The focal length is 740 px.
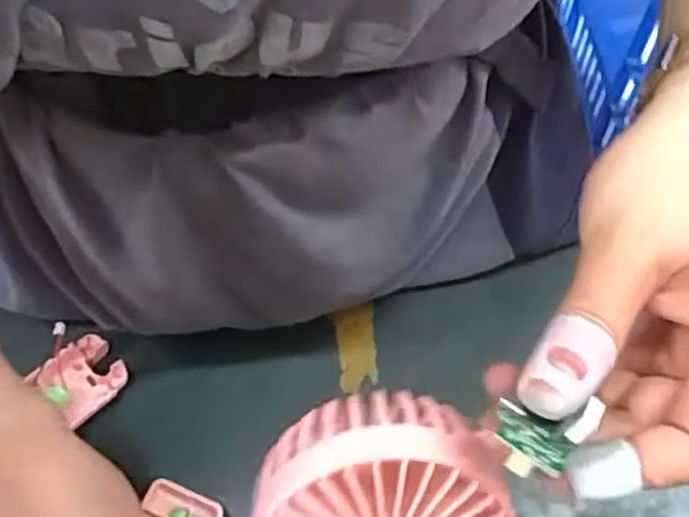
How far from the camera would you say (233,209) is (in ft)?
1.02

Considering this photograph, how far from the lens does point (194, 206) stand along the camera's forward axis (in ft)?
1.01

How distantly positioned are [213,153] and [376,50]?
80 millimetres

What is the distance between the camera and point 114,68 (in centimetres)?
24.1

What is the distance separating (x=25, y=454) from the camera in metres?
0.34

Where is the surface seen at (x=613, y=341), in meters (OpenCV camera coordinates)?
(0.077, 0.023, 0.204)

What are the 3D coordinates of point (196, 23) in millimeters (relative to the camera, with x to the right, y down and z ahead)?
(-42, -68, 216)

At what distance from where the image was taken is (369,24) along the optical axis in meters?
0.23

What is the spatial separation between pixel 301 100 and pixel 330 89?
0.01 meters

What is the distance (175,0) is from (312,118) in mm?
82

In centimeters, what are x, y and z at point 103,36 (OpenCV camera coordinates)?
(-7.2, -6.7, 22.8)

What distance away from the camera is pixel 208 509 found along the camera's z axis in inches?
16.52

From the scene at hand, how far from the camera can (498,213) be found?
44.1 centimetres

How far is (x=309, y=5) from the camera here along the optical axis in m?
0.22

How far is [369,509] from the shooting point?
0.768 ft
